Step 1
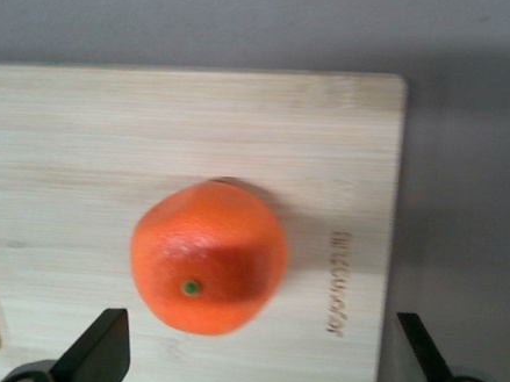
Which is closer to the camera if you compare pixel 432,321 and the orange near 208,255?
orange near 208,255
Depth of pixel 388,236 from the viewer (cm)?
24.3
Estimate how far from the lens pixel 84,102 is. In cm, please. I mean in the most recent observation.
24.6
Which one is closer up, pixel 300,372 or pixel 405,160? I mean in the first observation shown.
pixel 405,160
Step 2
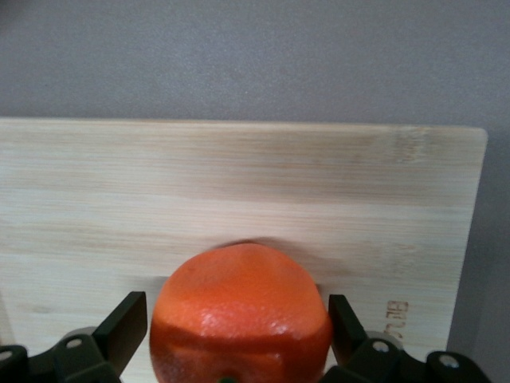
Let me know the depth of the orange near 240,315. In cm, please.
11.1
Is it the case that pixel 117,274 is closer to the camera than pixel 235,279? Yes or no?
no
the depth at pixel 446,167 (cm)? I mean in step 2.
13.6
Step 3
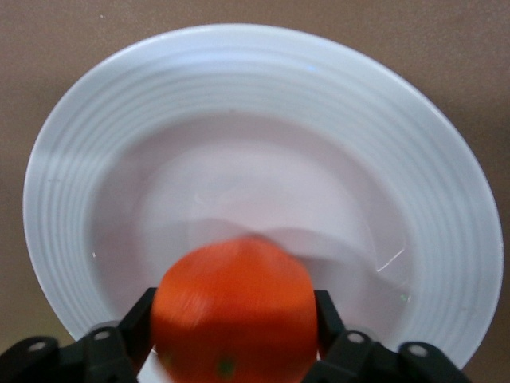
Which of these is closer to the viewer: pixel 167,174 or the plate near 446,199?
plate near 446,199
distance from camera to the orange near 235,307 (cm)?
11.5
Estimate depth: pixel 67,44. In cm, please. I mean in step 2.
15.4
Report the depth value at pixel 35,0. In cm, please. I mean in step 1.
24.3
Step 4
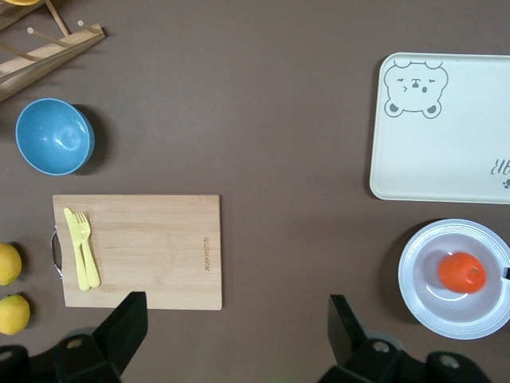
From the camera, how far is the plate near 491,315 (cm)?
61.5
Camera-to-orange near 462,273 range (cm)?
56.8
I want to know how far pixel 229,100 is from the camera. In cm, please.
57.6
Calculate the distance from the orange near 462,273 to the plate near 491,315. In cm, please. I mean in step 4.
14.1
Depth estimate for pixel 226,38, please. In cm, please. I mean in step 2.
14.5
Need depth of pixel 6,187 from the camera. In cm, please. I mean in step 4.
61.7
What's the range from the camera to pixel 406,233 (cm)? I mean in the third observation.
13.4
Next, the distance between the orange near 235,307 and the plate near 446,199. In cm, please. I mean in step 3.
9.2
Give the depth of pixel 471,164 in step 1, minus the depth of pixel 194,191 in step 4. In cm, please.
-37.3
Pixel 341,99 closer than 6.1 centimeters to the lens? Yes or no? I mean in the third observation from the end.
no
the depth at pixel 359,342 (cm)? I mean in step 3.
10.6
